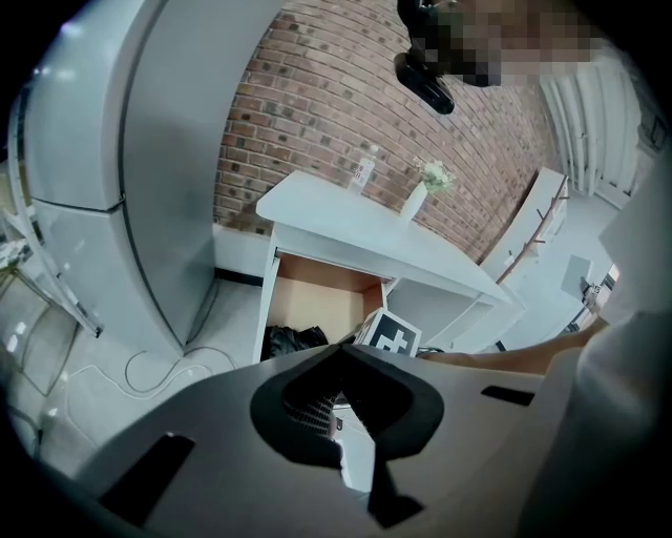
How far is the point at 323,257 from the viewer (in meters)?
0.319

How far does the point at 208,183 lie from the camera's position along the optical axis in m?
0.493

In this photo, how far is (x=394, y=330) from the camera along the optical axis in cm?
17.0

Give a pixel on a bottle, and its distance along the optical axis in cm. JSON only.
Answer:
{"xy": [362, 168], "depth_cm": 57.7}

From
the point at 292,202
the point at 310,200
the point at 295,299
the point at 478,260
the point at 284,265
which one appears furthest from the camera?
the point at 478,260

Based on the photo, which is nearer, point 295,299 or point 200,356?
point 295,299

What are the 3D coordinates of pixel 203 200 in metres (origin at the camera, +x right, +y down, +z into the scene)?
(-0.532, -0.262, 0.497)

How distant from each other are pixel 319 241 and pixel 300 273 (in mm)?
133

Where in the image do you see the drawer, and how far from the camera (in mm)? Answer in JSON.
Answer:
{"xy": [315, 304], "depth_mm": 413}

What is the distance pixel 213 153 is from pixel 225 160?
11.6 centimetres

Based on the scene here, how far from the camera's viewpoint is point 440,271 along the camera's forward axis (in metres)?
0.332

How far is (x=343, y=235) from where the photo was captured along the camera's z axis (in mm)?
234

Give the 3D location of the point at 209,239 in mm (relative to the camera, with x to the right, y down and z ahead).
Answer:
(-629, -133, 660)

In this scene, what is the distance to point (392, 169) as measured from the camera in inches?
27.72

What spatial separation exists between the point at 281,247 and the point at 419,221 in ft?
3.007

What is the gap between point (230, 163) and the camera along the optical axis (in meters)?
0.562

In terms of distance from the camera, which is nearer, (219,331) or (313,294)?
(313,294)

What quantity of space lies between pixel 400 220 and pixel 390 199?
0.706 feet

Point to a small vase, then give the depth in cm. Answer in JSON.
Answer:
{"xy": [413, 203], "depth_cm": 67.7}

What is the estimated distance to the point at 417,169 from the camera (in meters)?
0.715
